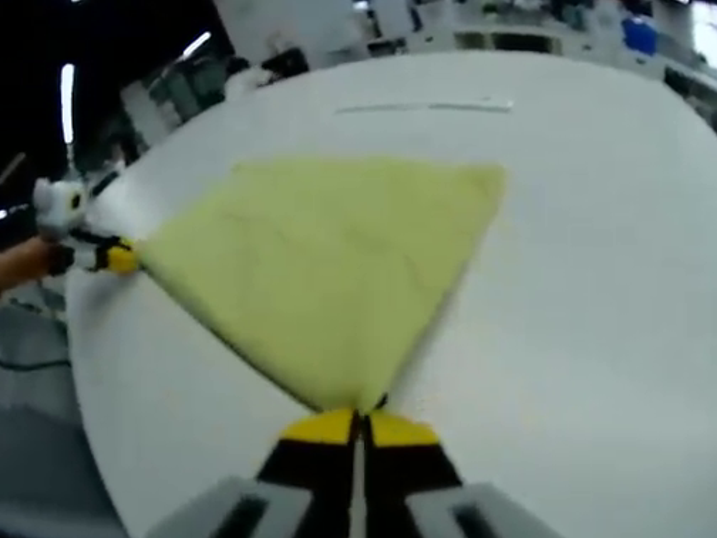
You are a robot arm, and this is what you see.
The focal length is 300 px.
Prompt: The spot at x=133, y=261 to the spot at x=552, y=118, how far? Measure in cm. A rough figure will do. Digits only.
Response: 56

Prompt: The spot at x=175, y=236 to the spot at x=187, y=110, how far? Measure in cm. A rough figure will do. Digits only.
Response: 599

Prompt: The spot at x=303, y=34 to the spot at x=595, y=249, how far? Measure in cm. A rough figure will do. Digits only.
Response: 296

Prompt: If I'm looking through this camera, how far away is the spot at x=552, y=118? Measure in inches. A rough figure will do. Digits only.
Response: 11

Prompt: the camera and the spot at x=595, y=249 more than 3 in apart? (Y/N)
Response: Y

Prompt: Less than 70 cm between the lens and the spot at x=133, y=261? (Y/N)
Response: Y

